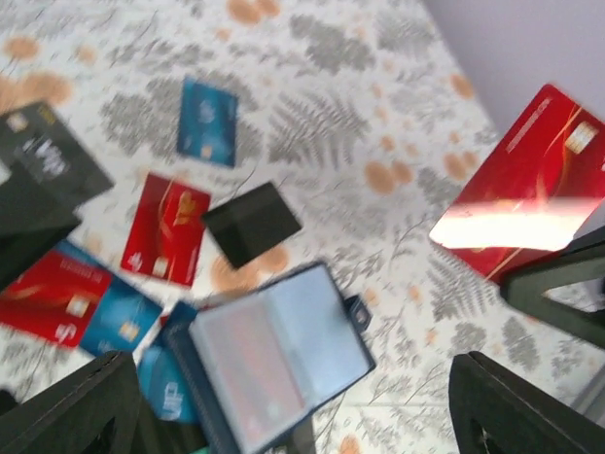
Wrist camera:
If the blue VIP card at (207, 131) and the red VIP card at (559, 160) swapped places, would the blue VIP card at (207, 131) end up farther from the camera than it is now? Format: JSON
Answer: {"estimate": "no"}
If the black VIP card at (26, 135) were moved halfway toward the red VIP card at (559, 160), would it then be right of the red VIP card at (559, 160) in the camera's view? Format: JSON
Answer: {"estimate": "no"}
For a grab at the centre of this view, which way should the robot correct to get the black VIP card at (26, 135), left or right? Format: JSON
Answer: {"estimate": "left"}
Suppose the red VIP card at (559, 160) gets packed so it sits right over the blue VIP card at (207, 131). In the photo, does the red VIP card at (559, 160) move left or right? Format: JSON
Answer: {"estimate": "left"}
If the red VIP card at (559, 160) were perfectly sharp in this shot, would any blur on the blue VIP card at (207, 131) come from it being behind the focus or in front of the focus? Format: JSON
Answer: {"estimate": "behind the focus"}
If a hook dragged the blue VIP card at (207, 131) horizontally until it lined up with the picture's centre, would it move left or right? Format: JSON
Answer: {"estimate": "right"}
